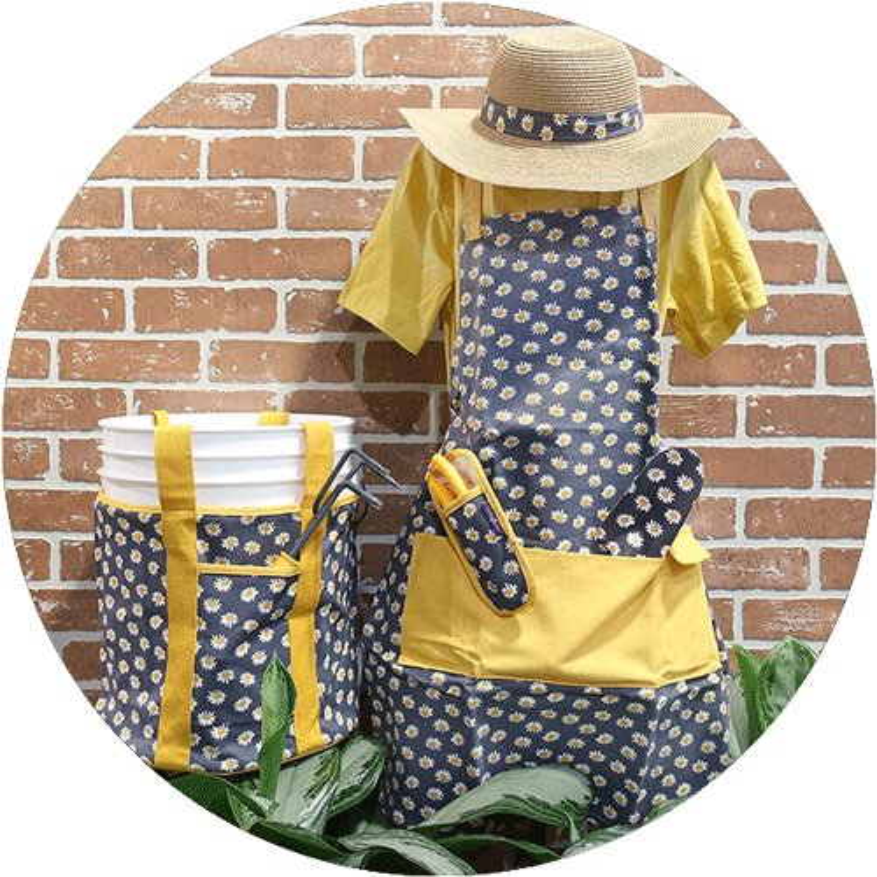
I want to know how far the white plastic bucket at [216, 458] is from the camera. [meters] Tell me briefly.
Roughly 1.66 metres from the viewpoint.

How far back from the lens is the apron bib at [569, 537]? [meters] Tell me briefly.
I'd say 1.68 metres.

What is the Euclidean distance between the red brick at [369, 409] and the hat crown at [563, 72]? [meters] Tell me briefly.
Roughly 0.55 metres in a straight line.

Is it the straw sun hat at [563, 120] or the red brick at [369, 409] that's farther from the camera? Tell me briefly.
The red brick, I'd say.

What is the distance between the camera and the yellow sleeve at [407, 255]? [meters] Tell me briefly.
I'd say 1.82 metres.

